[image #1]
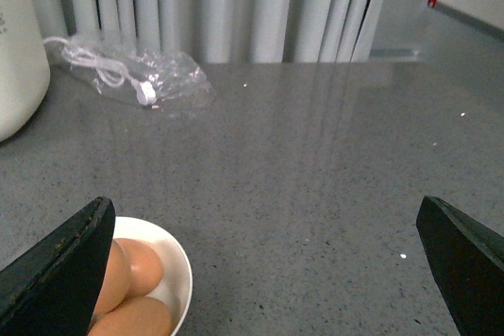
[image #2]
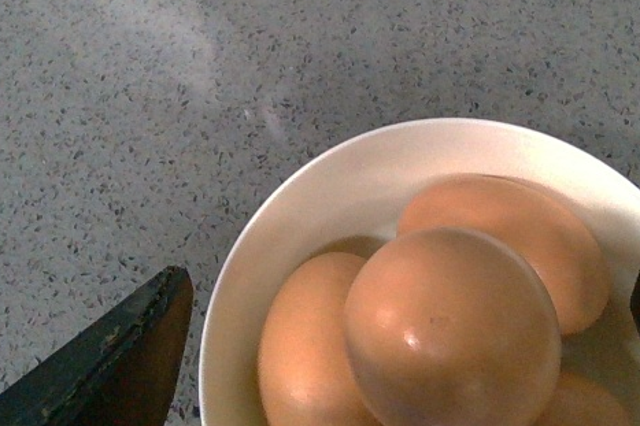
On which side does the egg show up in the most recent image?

right

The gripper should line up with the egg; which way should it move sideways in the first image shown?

left

